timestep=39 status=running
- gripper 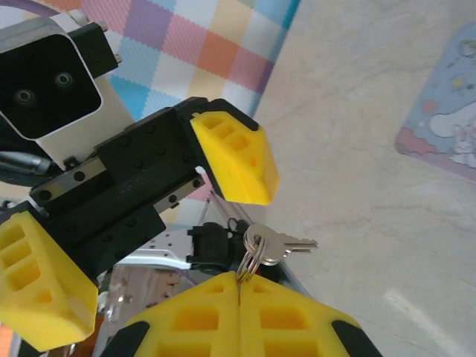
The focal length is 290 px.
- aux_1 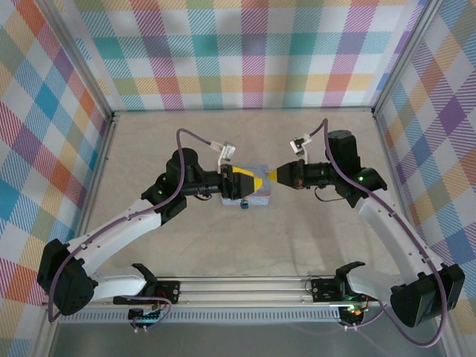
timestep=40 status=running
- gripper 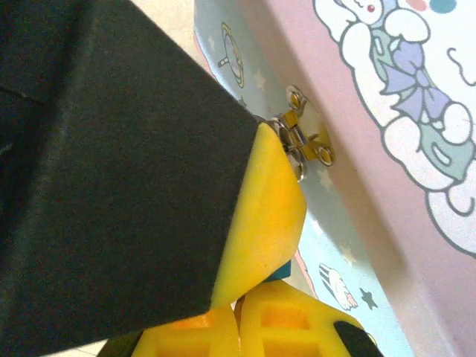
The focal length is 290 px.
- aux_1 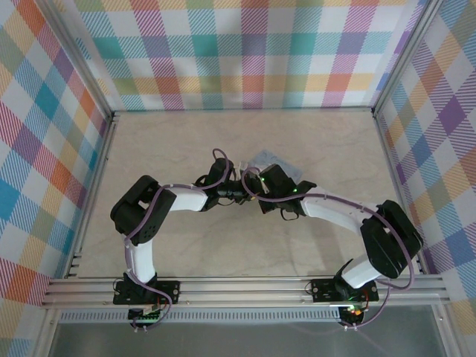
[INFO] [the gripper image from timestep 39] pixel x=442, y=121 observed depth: 26.5 centimetres
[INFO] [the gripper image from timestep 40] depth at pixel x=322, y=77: 6.4 centimetres
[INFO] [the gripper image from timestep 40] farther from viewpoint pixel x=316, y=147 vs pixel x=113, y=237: pixel x=316, y=147
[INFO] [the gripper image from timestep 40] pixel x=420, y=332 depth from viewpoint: 6.9 centimetres
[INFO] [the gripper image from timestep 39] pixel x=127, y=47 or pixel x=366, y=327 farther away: pixel x=127, y=47
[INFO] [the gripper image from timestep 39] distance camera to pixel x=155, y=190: 18.7 centimetres
